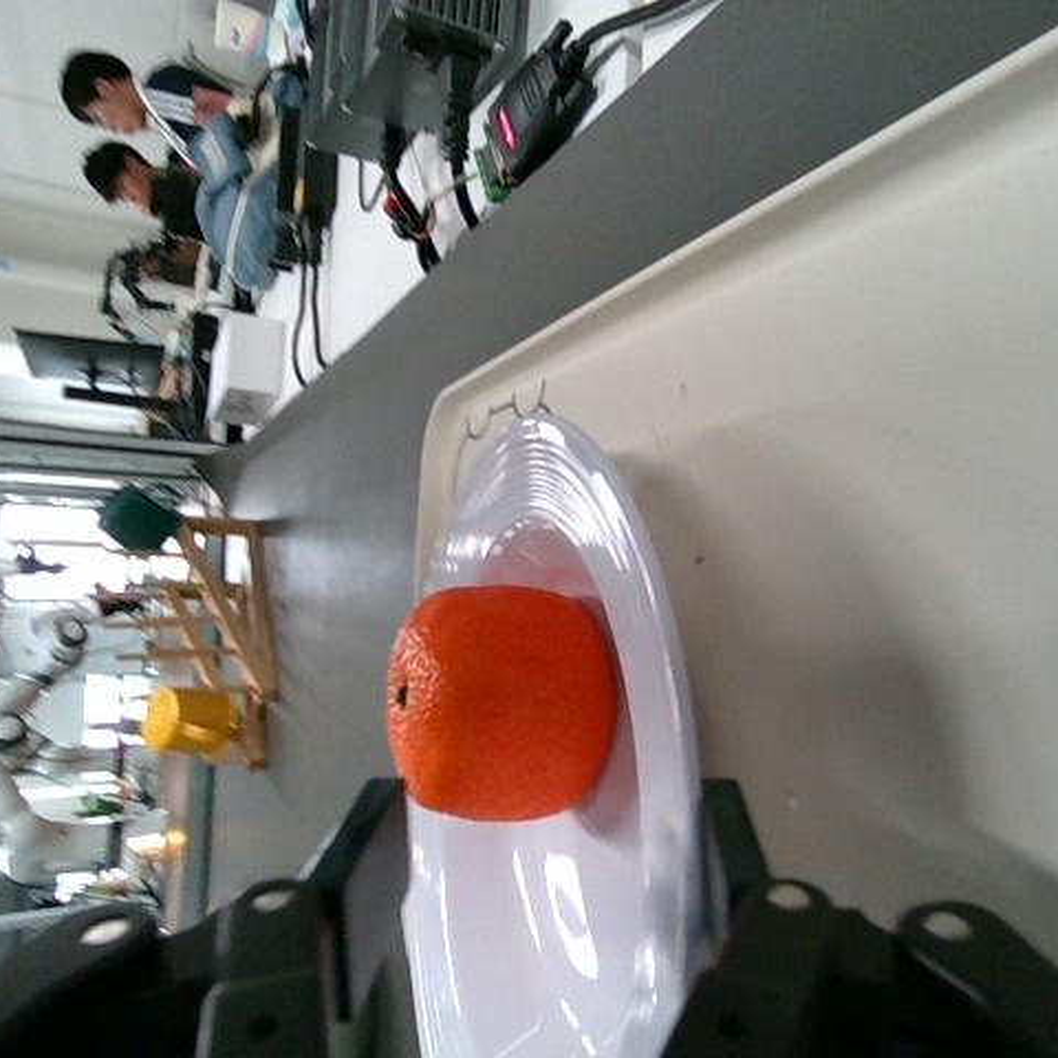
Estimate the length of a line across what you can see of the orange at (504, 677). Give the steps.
Real span ≈ 6.3 cm
Endpoints: (504, 585), (504, 821)
Span in pixels = 821 - 585 = 236 px
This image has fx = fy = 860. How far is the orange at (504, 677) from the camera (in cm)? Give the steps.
Distance from the camera = focal length × real span / span in pixels = 860 × 6.3 / 236 = 23.0 cm
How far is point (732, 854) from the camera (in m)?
0.127
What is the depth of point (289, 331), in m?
1.006
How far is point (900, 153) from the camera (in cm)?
16.1
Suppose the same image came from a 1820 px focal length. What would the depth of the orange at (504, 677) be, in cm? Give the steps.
Distance from the camera = focal length × real span / span in pixels = 1820 × 6.3 / 236 = 48.6 cm
